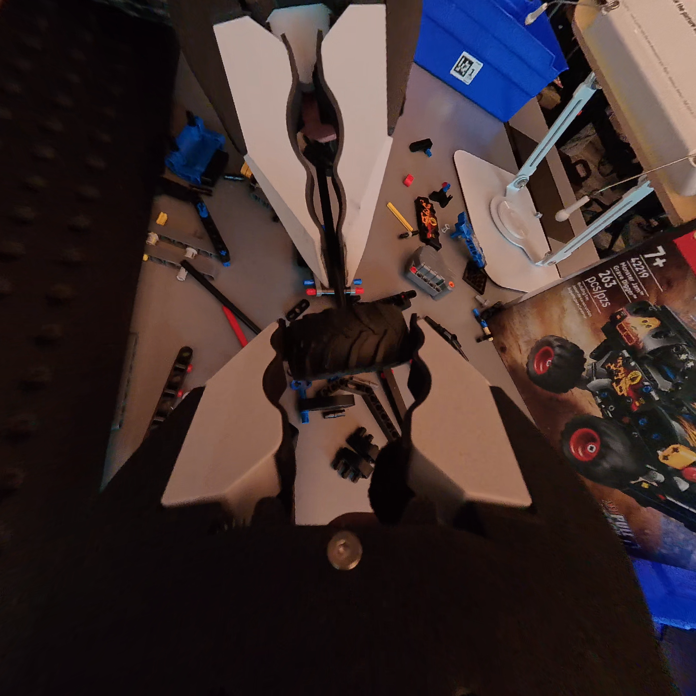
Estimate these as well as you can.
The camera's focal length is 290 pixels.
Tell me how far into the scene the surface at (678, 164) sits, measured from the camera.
That's 0.23 m.

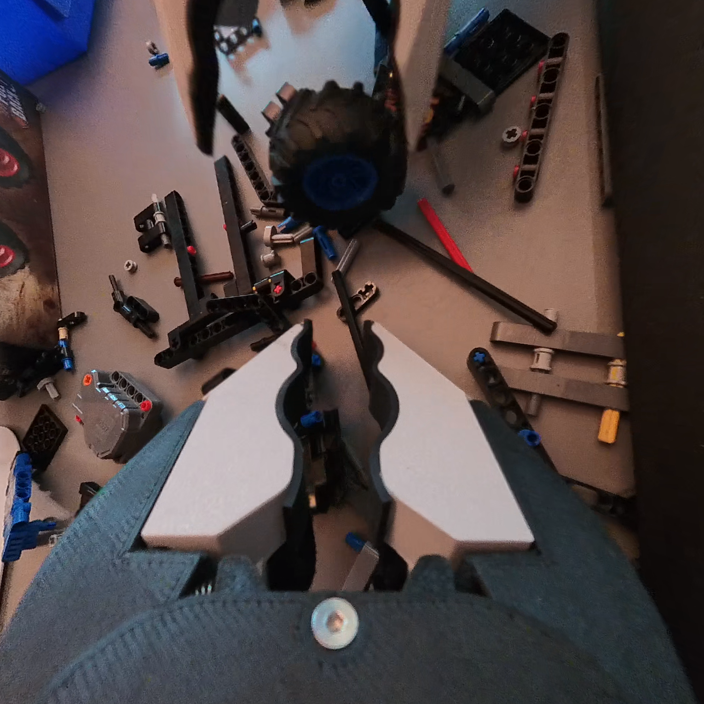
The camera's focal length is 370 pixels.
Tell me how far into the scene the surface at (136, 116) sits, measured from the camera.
That's 0.27 m.

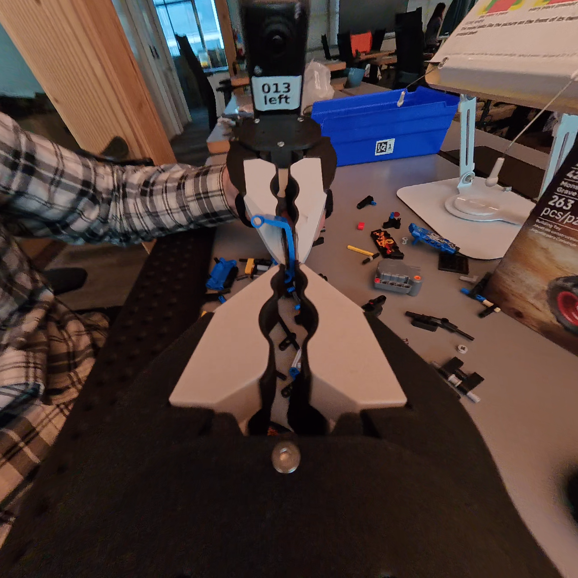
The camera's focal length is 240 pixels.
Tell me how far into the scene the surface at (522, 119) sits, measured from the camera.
That's 1.94 m.

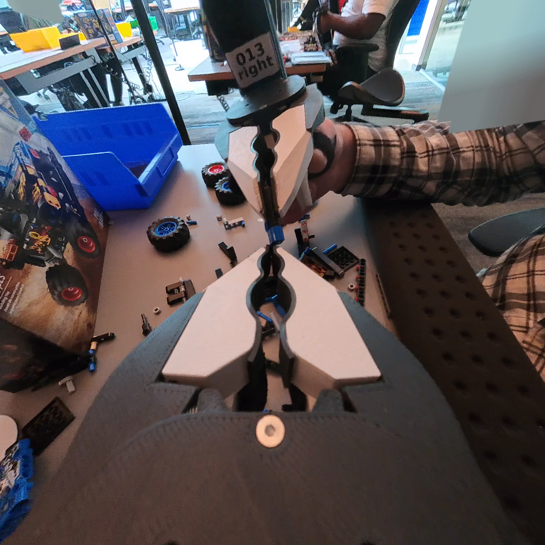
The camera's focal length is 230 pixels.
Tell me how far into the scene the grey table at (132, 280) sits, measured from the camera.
That's 0.30 m.

